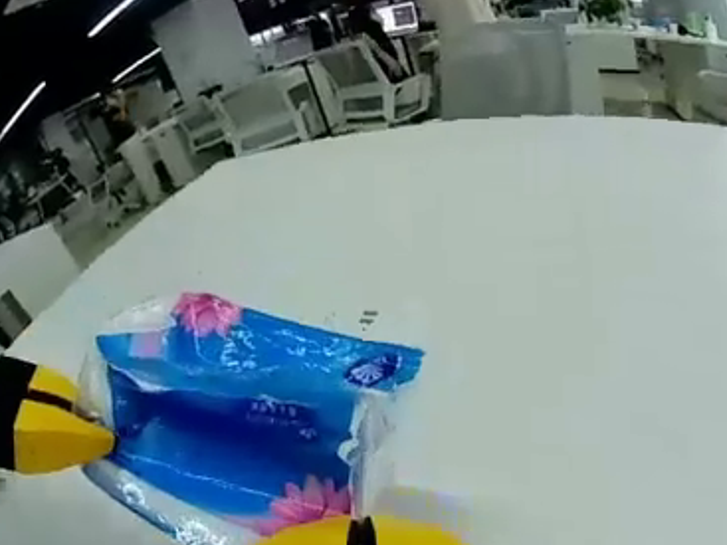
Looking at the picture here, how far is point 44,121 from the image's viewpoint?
398.0 centimetres

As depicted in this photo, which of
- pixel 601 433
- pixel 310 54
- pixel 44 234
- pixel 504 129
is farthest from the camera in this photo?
pixel 310 54

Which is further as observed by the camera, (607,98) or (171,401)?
(607,98)

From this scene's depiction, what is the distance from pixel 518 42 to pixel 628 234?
3.652ft

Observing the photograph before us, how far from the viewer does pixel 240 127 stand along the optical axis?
2694 millimetres

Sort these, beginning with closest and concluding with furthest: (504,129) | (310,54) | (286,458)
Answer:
(286,458) → (504,129) → (310,54)

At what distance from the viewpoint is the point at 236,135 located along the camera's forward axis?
2.63m

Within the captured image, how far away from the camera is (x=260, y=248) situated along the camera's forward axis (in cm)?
52.0

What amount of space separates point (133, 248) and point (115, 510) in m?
0.58

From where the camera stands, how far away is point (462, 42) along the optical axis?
1252 mm

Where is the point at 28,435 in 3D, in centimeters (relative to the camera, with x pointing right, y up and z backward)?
(-12.8, -5.7, -11.2)

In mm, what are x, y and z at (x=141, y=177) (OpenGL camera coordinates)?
(-2292, 1065, -3881)

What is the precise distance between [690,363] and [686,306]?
61 millimetres

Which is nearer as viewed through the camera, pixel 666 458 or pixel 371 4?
pixel 666 458

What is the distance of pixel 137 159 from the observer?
381.1 centimetres

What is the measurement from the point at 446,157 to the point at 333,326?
0.37m

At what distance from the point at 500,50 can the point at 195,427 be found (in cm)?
142.9

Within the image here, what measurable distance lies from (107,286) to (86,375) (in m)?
0.54

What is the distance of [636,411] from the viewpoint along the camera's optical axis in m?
0.20

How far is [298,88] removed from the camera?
2790 mm

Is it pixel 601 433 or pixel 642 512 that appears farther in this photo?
pixel 601 433

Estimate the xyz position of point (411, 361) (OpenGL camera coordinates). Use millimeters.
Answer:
(19, -35, -163)

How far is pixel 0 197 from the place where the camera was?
12.365ft
